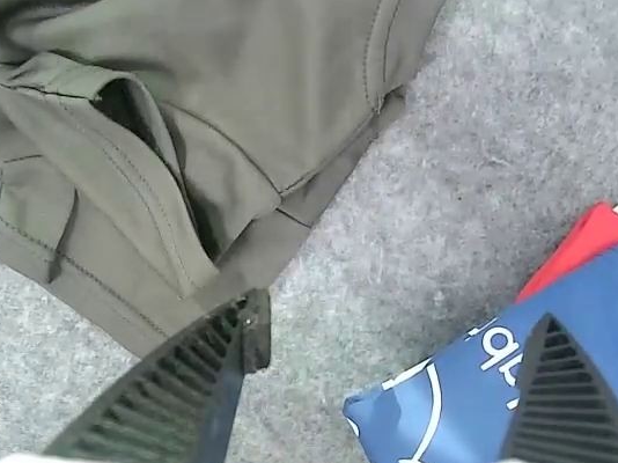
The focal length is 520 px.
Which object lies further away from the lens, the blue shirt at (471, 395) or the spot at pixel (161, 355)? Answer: The blue shirt at (471, 395)
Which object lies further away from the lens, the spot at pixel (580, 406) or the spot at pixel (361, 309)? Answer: The spot at pixel (361, 309)
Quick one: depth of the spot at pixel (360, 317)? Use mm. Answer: Approximately 267 millimetres
